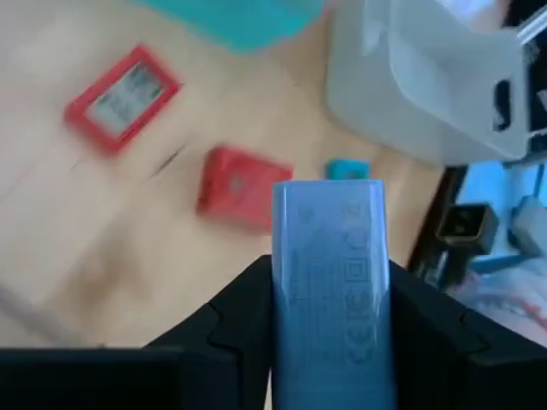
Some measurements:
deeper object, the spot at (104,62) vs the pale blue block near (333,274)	The spot at (104,62).
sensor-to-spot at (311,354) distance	0.08 m.
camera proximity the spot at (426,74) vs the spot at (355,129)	The spot at (355,129).
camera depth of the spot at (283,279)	0.09 m.
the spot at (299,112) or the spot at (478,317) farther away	The spot at (299,112).
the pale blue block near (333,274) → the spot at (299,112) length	0.25 m.
